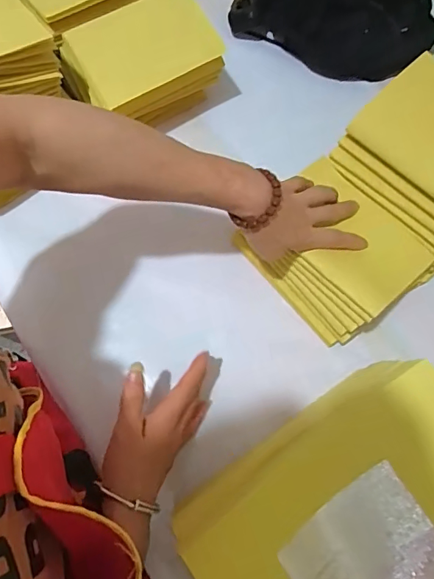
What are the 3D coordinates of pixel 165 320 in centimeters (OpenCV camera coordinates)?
(-5.9, 3.3, 49.6)

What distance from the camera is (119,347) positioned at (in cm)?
47.8

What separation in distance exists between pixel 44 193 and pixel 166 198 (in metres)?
0.251

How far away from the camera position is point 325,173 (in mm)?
494

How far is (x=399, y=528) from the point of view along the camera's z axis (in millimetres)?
342

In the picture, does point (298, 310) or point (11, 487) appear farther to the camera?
point (298, 310)

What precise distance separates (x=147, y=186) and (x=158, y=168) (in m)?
0.017

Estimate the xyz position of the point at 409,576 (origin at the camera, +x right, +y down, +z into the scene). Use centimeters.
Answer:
(12.6, 18.9, 33.4)

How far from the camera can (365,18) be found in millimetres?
626

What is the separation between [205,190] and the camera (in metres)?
0.348

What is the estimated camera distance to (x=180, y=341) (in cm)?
49.4

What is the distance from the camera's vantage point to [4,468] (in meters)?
0.203

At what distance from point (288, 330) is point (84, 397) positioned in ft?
0.753

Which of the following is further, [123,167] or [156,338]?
[156,338]

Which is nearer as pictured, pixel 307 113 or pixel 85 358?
pixel 85 358

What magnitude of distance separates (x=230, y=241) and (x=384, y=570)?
31.1 cm

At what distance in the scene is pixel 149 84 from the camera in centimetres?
48.0

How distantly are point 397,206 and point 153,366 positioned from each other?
0.304 meters

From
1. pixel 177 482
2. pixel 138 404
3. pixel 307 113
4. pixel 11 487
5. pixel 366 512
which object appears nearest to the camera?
pixel 11 487

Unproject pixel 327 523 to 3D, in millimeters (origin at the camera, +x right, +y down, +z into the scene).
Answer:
(74, 160, 337)

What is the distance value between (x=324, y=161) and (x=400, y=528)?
0.342 m

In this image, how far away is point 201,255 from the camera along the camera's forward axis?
0.509m

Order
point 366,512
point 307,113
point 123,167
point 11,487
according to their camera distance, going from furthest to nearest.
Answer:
point 307,113
point 366,512
point 123,167
point 11,487
